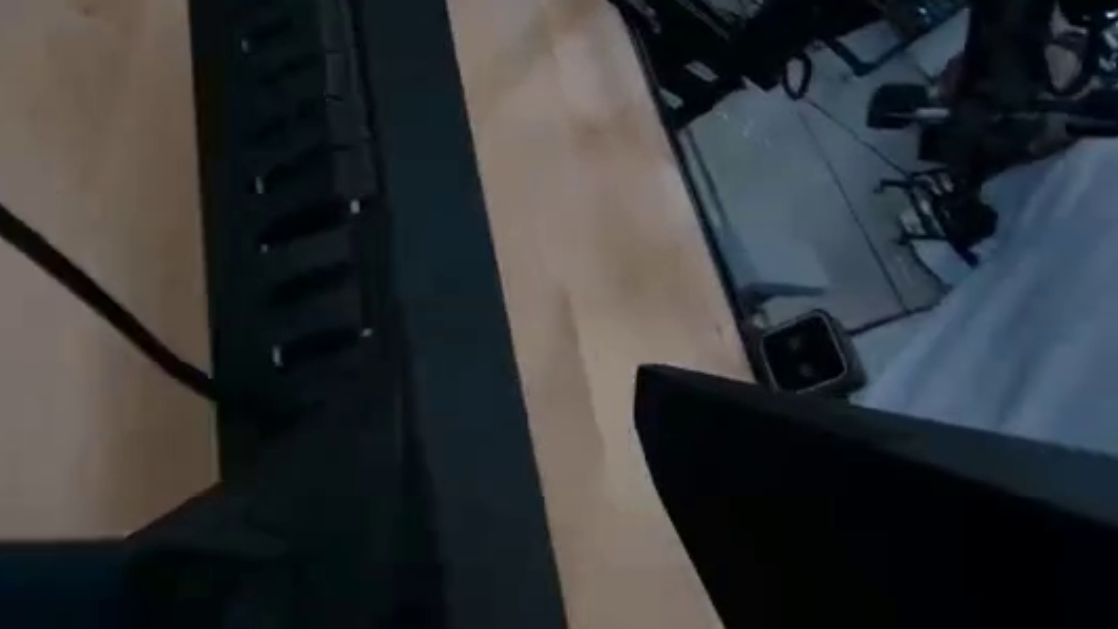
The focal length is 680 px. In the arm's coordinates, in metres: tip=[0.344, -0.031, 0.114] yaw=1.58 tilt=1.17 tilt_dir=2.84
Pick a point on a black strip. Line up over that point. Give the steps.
Black strip: at (1, 224)
Spot straight below the gripper: (249, 576)
Offset right in the image ≈ -0.091 m
Offset up in the image ≈ 0.075 m
Image right, in the arm's axes = (cos(yaw), sin(yaw)) = (cos(1.58), sin(1.58)) = (-0.009, 1.000)
Image up, in the arm's axes = (-sin(yaw), cos(yaw)) = (-1.000, -0.009)
Move = offset right × image right + offset up × image up = -0.091 × (-0.009, 1.000) + 0.075 × (-1.000, -0.009) = (-0.074, -0.092) m
New position = tip + move = (0.344, -0.031) + (-0.074, -0.092) = (0.270, -0.123) m
Distance to move = √((-0.074)² + (-0.092)²) = 0.118 m
Lined up to begin with (within 0.02 m)? 0.118 ≥ 0.02, so no
